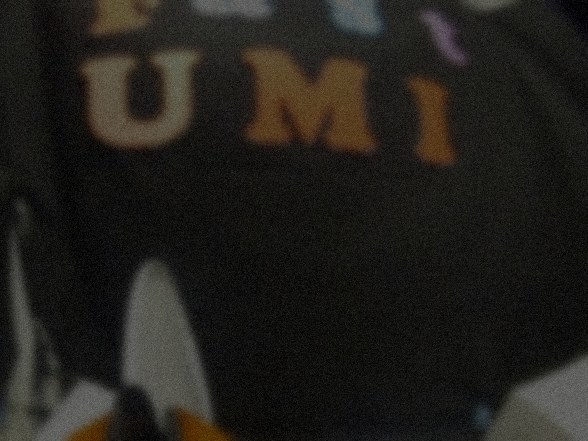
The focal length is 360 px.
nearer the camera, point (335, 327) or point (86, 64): point (86, 64)
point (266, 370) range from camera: 109.3 centimeters
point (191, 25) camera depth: 94.3 centimeters
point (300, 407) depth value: 114.5 centimeters
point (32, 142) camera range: 86.4 centimeters
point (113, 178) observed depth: 93.8 centimeters
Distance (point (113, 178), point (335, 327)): 86.0 centimeters
